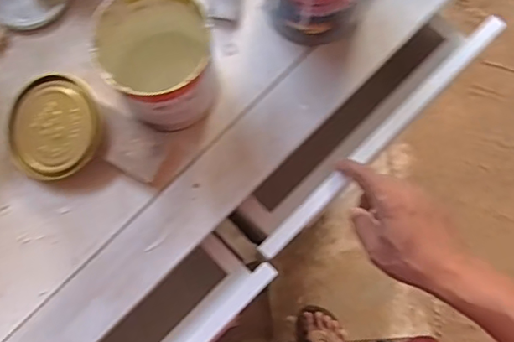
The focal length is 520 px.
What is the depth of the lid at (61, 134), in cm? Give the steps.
Endpoints: (55, 74), (55, 181)
Actual span ≈ 10.9 cm
Apparent span = 181 − 74 = 107 px
Distance from the camera = focal length × actual span / apparent span = 520 × 10.9 / 107 = 53.0 cm
